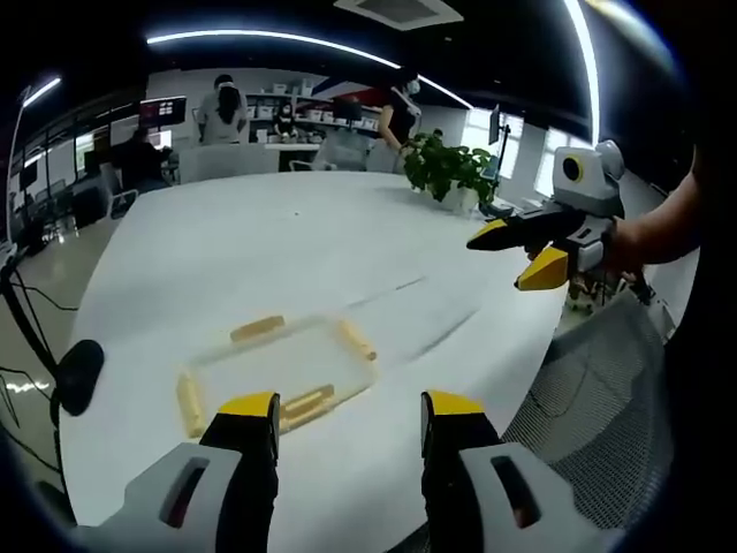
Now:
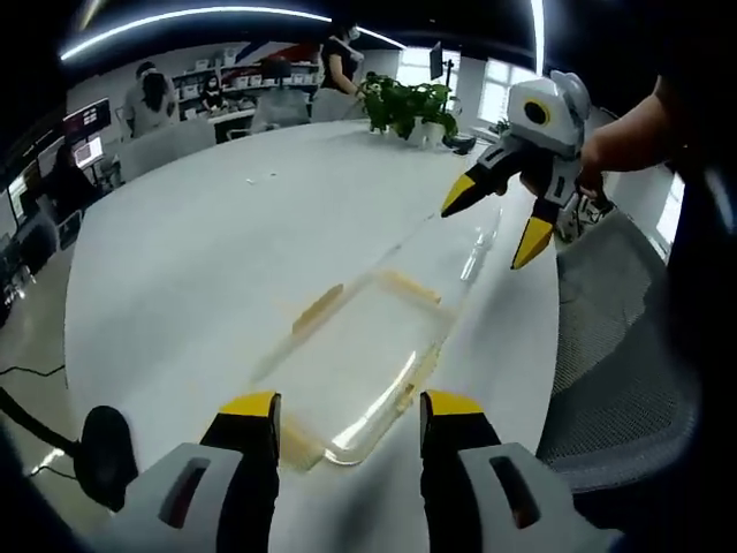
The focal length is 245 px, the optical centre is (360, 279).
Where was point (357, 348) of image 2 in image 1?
[274, 372]
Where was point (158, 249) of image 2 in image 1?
[179, 250]
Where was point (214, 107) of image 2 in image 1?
[286, 134]
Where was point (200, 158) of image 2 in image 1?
[248, 182]
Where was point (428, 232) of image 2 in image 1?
[403, 298]
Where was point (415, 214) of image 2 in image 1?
[402, 275]
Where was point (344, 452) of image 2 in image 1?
hidden
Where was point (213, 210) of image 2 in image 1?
[233, 232]
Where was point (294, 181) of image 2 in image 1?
[310, 224]
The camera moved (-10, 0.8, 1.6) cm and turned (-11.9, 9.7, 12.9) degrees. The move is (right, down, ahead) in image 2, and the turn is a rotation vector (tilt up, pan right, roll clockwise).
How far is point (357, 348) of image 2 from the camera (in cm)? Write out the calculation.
In image 1: (274, 372)
Lens distortion: too large to triangulate
Depth by eye: about 20.1 cm
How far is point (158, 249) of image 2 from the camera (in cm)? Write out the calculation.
In image 1: (179, 250)
Lens distortion: too large to triangulate
Depth by eye: about 27.5 cm
